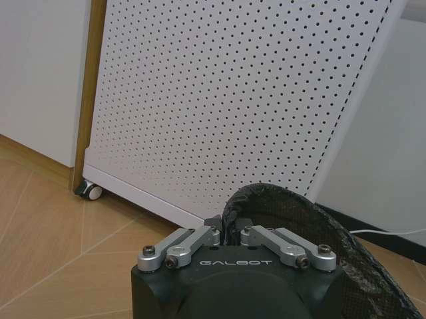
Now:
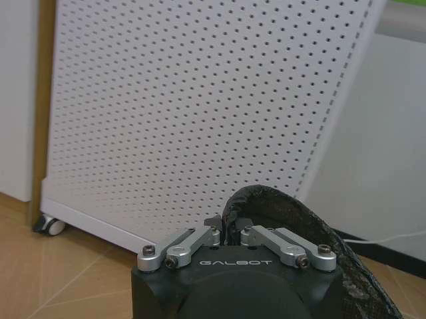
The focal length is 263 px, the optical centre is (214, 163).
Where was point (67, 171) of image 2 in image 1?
[108, 140]
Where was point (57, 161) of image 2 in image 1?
[100, 131]
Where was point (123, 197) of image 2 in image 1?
[156, 165]
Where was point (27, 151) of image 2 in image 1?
[74, 121]
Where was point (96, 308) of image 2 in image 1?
[129, 261]
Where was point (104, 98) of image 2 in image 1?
[145, 73]
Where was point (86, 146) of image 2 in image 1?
[126, 118]
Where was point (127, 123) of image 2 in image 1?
[164, 97]
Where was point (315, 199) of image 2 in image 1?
[337, 189]
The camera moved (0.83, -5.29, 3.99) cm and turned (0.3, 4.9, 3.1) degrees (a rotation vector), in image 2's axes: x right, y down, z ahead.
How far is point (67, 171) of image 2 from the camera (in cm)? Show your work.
Match in image 1: (108, 140)
Lens distortion: small
Corrected for the turn = (108, 140) rotated by (-0.3, -4.9, -3.1) degrees = (80, 147)
Parallax in y = 147 - 171 = -24 px
Pixels from centre = 147 - 163 = -16 px
Depth = (focal length × move down - pixels from centre × move ahead) / parallax = (263 × (-5.29) - (-16) × 3.99) / (-24) = (-1391.27 - (-63.84)) / (-24) = -1327.43 / (-24) = 55.3 cm
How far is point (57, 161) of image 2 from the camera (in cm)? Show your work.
Match in image 1: (100, 131)
Lens distortion: small
Corrected for the turn = (100, 131) rotated by (-0.3, -4.9, -3.1) degrees = (71, 138)
Parallax in y = 138 - 161 = -23 px
Pixels from centre = 138 - 163 = -25 px
Depth = (focal length × move down - pixels from centre × move ahead) / parallax = (263 × (-5.29) - (-25) × 3.99) / (-23) = (-1391.27 - (-99.75)) / (-23) = -1291.52 / (-23) = 56.2 cm
